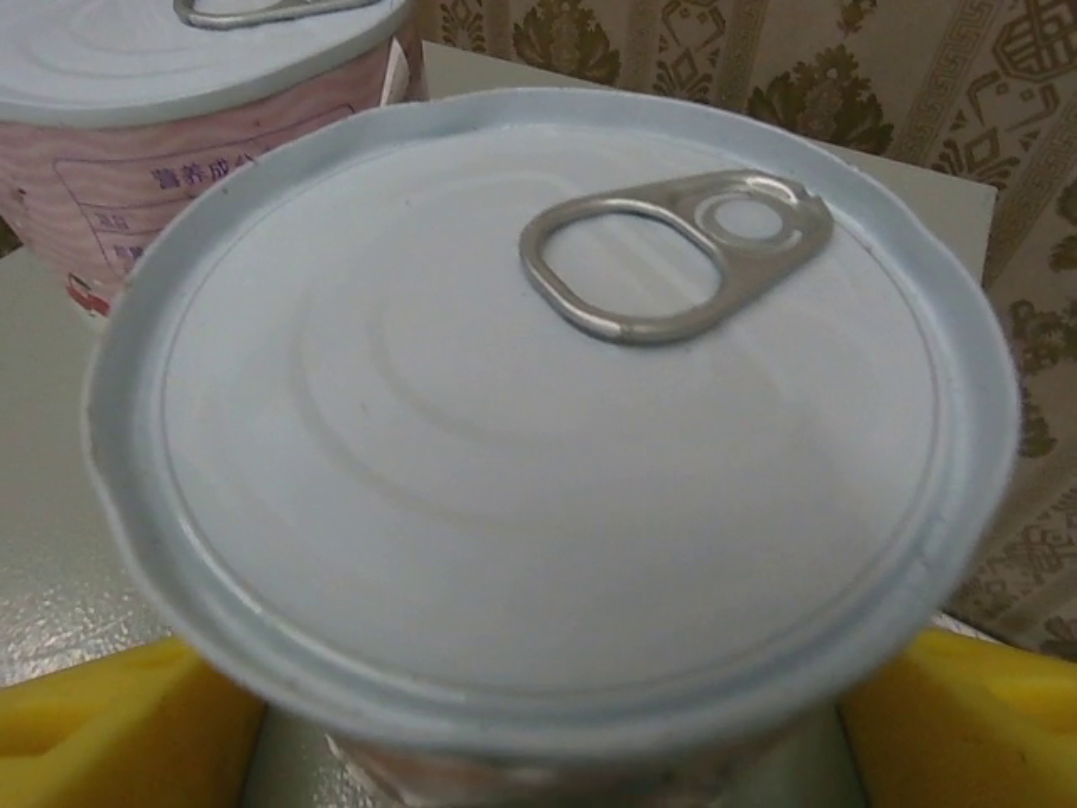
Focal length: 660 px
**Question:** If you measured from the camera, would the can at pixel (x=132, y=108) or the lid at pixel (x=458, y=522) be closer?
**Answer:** The lid.

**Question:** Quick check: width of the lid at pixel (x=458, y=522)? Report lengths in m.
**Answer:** 0.081 m.

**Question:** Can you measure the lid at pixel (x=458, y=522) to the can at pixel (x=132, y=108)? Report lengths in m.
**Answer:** 0.067 m.

